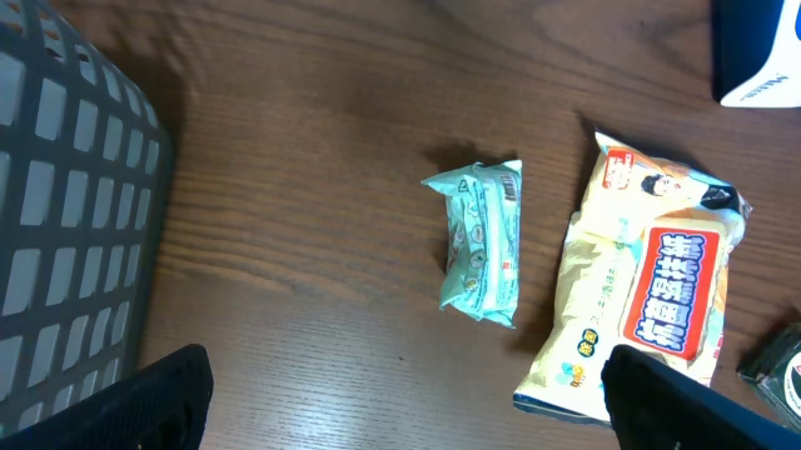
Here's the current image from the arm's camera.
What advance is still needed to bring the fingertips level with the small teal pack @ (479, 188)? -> 193 millimetres or so.
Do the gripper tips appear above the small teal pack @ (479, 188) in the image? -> No.
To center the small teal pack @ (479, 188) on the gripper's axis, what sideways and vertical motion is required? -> It's 53 millimetres to the right and 28 millimetres down.
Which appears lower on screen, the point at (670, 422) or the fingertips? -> The point at (670, 422) is lower in the image.
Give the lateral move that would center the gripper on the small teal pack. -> 53 millimetres to the right or so.
